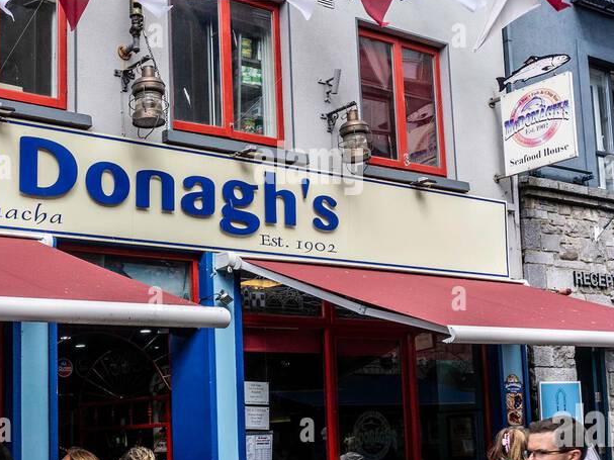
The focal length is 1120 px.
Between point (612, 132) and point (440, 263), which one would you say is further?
point (612, 132)

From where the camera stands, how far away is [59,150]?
8.95m

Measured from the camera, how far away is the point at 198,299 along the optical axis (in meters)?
9.78

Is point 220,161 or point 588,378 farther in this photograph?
point 588,378

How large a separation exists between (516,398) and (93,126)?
5.50m

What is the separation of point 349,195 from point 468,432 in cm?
299

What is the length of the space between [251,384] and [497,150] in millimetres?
4181

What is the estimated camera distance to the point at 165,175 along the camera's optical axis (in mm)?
9590

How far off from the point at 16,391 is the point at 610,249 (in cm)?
770

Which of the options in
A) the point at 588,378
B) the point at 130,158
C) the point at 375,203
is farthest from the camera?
the point at 588,378

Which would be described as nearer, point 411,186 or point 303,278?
point 303,278

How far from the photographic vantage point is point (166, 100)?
9754mm

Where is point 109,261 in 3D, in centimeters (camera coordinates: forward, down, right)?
(936, 26, -165)

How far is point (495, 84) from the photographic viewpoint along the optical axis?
12.6 meters

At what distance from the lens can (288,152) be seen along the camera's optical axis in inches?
421

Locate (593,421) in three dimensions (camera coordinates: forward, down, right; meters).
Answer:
(13.19, 2.25, 3.37)

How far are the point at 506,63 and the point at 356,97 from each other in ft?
7.84

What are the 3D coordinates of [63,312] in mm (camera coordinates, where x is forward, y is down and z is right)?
(6802, 503, -1480)

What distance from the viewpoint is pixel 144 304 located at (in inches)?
285

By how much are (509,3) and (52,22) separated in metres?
4.35

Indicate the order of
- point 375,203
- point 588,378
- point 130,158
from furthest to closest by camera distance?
point 588,378 → point 375,203 → point 130,158

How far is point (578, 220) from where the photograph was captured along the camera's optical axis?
43.1 ft

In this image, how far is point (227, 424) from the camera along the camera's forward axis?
9.67m
